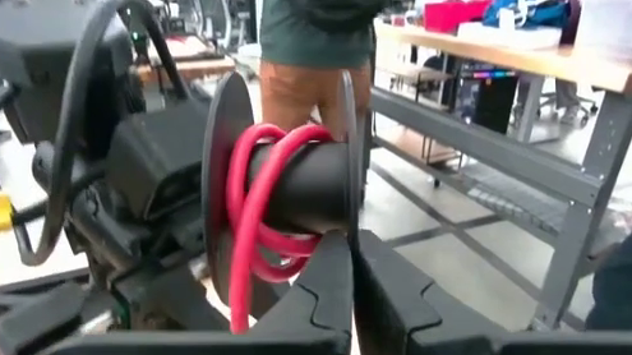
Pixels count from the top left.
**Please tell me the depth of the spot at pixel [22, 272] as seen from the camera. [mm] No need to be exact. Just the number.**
629

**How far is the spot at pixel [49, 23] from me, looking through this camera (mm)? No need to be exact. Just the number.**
193

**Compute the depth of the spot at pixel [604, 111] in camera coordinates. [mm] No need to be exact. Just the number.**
1062

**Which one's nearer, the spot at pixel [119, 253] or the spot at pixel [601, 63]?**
spot at pixel [119, 253]

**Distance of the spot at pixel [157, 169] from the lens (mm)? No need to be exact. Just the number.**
179

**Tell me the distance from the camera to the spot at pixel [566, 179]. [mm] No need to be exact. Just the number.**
1167

